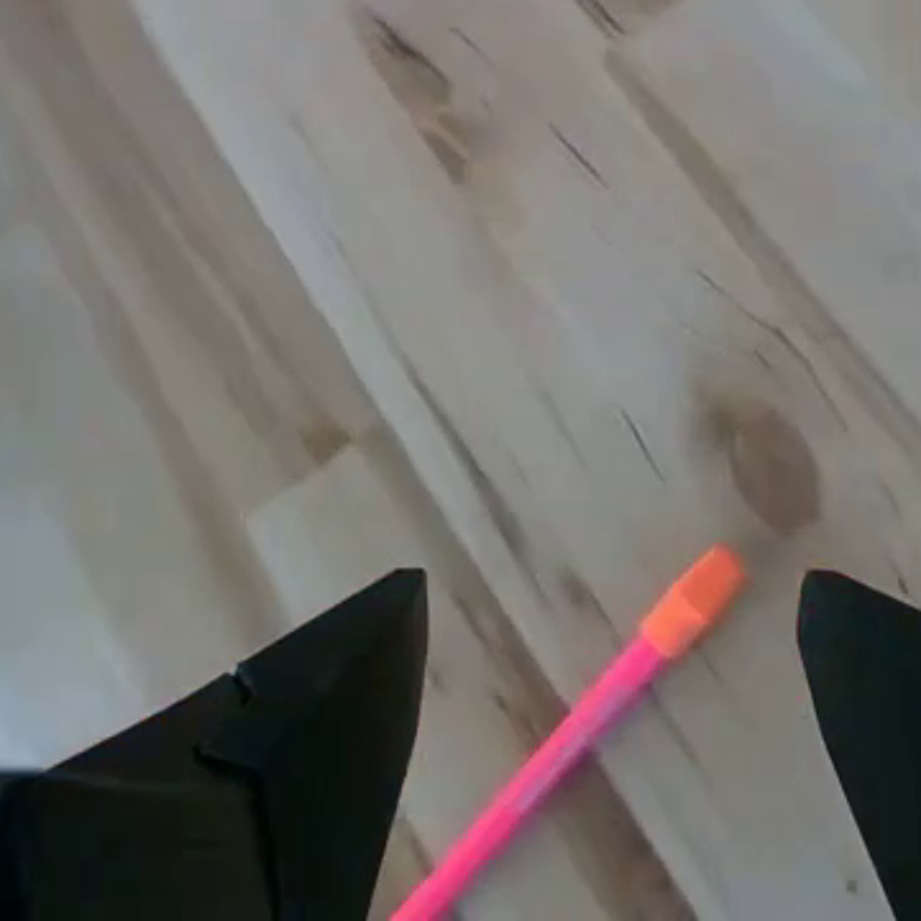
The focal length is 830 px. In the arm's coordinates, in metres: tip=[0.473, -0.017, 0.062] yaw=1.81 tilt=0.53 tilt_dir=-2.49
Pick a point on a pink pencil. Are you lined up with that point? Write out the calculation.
Pink pencil: pixel (589, 730)
Going straight down, the gripper lands at: (675, 600)
Offset right in the picture ≈ -0.019 m
Offset up in the picture ≈ -0.027 m
Picture right, in the arm's axes = (cos(yaw), sin(yaw)) = (cos(1.81), sin(1.81)) = (-0.237, 0.972)
Picture up, in the arm's axes = (-sin(yaw), cos(yaw)) = (-0.972, -0.237)
Move = offset right × picture right + offset up × picture up = -0.019 × (-0.237, 0.972) + (-0.027) × (-0.972, -0.237) = (0.031, -0.012) m
New position = tip + move = (0.473, -0.017) + (0.031, -0.012) = (0.504, -0.029) m
Length of the move = √(0.031² + (-0.012)²) = 0.033 m
Lined up (within 0.02 m)? 0.033 ≥ 0.02, so no
